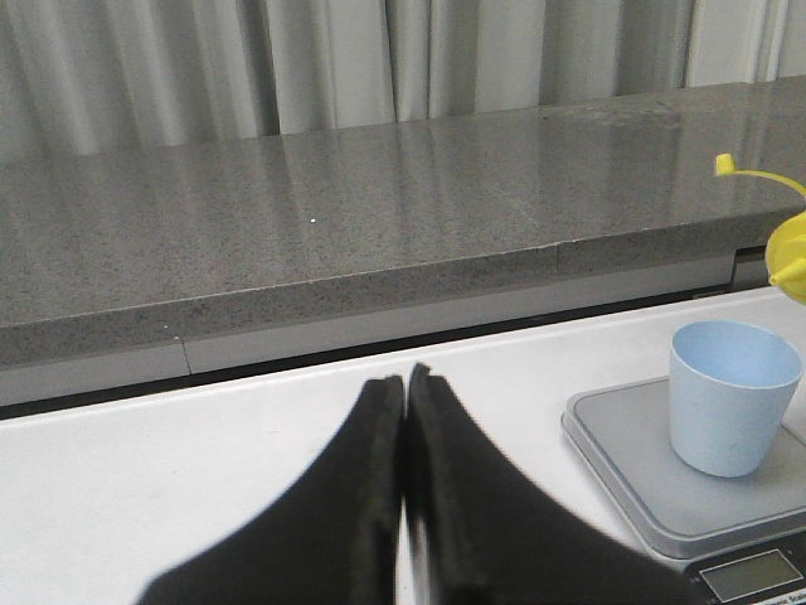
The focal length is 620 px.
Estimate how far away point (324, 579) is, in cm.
5.9
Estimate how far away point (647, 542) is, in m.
0.388
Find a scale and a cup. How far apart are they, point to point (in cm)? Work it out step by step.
Scale: pixel (732, 532), depth: about 37.8 cm
Cup: pixel (734, 372), depth: about 42.0 cm
Difference in the image plane: about 9.4 cm
Depth difference = 42.0 - 37.8 = 4.2 cm
Total distance = sqrt(difference in the image plane^2 + depth difference^2) = sqrt(9.4^2 + 4.2^2) = 10.3 cm
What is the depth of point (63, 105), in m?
1.020
